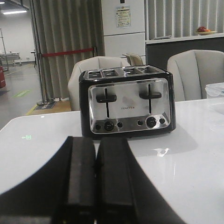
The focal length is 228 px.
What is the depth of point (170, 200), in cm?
38.0
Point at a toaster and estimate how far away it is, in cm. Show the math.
Location: (127, 103)
Edge pixels: (79, 105), (173, 97)
Apparent size = √((173 − 79)² + (105 − 97)²) = 94 px
Real size ≈ 24.8 cm
Depth = focal length × real size ÷ apparent size = 228 × 24.8 ÷ 94 = 60.2 cm
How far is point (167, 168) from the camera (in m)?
0.467
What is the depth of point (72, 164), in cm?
9.2
